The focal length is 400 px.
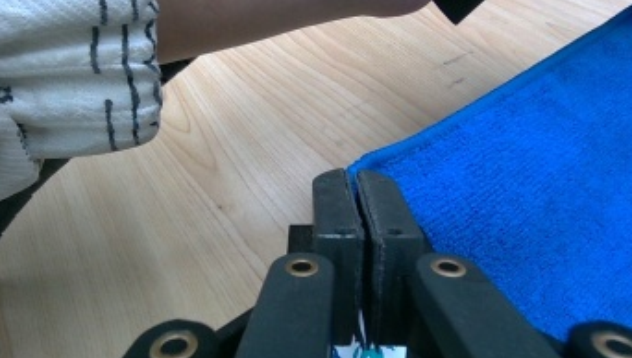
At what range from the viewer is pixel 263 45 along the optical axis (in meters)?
0.32

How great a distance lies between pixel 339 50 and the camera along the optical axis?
0.31 m

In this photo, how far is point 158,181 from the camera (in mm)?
231

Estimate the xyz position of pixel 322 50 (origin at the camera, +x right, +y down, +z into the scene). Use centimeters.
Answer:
(0.5, -10.0, 31.1)

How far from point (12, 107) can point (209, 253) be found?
0.11 m

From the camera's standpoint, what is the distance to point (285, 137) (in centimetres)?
25.0

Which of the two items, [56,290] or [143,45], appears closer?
[143,45]

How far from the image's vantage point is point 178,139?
0.25 metres

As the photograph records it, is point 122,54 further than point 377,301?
Yes

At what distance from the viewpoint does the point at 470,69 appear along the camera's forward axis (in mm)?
288

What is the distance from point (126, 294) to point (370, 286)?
14.9 cm

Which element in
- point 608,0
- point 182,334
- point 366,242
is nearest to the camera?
point 182,334

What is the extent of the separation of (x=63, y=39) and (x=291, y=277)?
92 millimetres

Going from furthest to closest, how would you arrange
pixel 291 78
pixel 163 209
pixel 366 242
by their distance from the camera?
pixel 291 78, pixel 163 209, pixel 366 242

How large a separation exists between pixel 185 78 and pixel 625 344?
29.5 centimetres

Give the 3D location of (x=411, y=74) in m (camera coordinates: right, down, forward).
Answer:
(0.068, -0.075, 0.286)

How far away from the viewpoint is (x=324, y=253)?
7.7cm

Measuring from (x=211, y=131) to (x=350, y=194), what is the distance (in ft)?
0.60

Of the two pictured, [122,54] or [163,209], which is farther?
[163,209]

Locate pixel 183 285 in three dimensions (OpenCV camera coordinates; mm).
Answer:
(-62, 50, 188)

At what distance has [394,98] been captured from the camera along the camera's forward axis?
0.27 metres

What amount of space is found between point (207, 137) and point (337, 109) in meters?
0.09

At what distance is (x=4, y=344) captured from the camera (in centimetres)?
17.3
